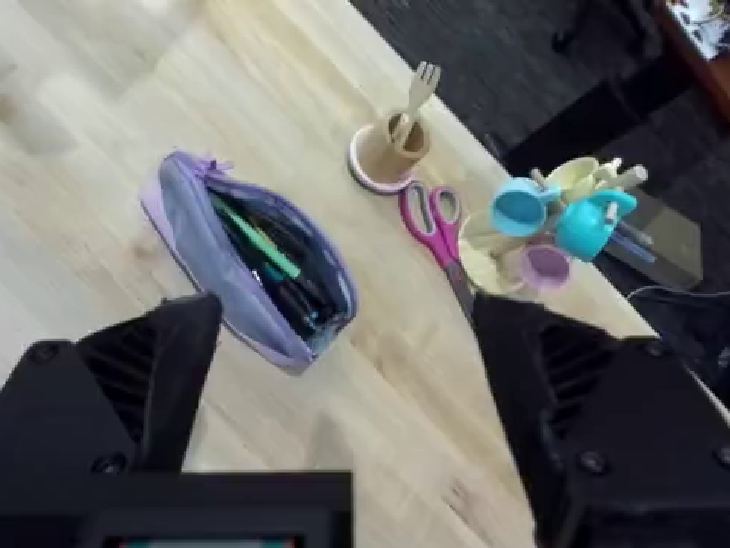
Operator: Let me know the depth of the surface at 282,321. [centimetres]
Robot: 43.6cm
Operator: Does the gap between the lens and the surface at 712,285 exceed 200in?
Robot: no
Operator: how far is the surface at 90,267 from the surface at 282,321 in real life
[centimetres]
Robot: 18.1cm
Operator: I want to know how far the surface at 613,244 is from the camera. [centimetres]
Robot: 191.8cm
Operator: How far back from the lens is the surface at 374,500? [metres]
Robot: 0.518m
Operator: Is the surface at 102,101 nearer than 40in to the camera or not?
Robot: yes
